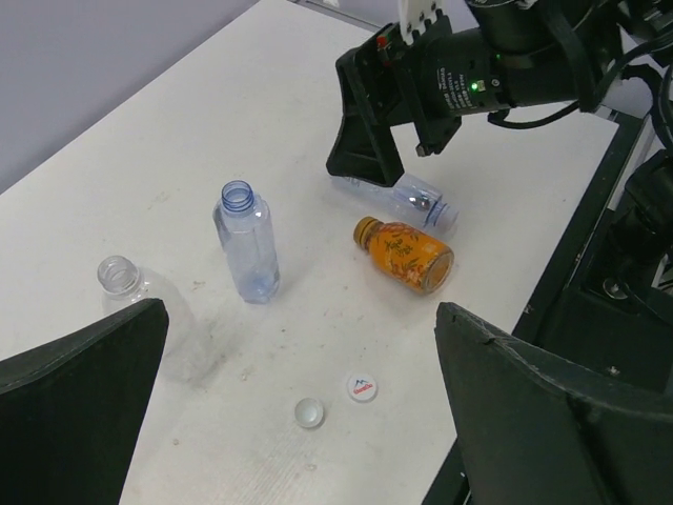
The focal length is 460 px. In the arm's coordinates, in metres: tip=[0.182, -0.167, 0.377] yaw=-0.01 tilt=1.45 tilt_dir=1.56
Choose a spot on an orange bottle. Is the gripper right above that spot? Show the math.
Orange bottle: at (414, 258)
Going straight down, the gripper lands at: (315, 471)
Gap right in the picture ≈ 0.110 m
Gap up in the picture ≈ 0.210 m
Picture right, in the arm's axes = (cos(yaw), sin(yaw)) = (cos(-0.01), sin(-0.01)) = (1.000, -0.010)
Picture up, in the arm's axes = (-sin(yaw), cos(yaw)) = (0.010, 1.000)
Move = gap right × picture right + gap up × picture up = 0.110 × (1.000, -0.010) + 0.210 × (0.010, 1.000) = (0.112, 0.209) m
Target = tip + move = (0.182, -0.167) + (0.112, 0.209) = (0.294, 0.042) m
Distance to move = √(0.112² + 0.209²) = 0.237 m
Lined up (within 0.02 m)? 0.237 ≥ 0.02, so no
